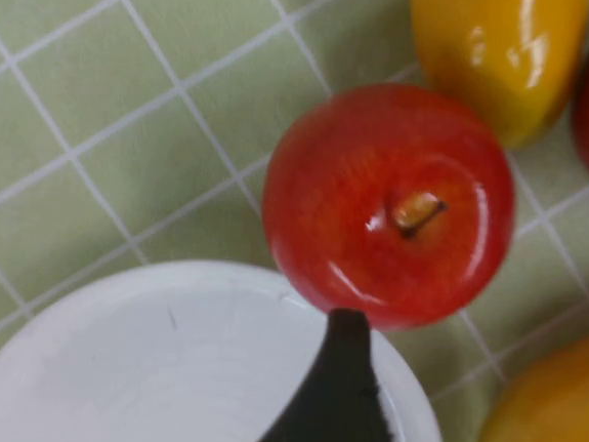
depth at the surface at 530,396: 22 cm
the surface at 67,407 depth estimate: 24 cm
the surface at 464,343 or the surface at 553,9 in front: the surface at 553,9
